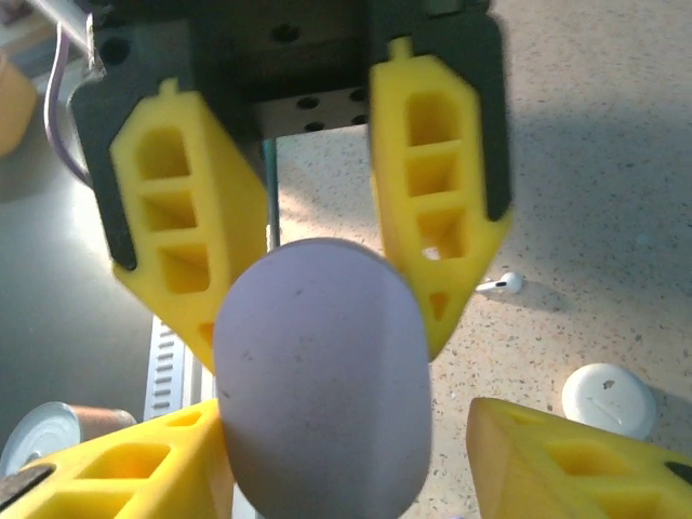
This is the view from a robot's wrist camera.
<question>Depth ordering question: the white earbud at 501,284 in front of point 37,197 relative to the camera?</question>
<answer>Yes.</answer>
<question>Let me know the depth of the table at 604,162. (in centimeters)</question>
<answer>Estimated at 33.2 centimeters.</answer>
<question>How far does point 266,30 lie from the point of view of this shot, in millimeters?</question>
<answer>95 millimeters, roughly.</answer>
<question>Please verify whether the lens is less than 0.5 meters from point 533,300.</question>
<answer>Yes.</answer>
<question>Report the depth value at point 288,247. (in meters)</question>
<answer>Roughly 0.077 meters.</answer>
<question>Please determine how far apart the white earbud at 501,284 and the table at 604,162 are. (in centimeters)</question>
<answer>Around 13.4 centimeters.</answer>
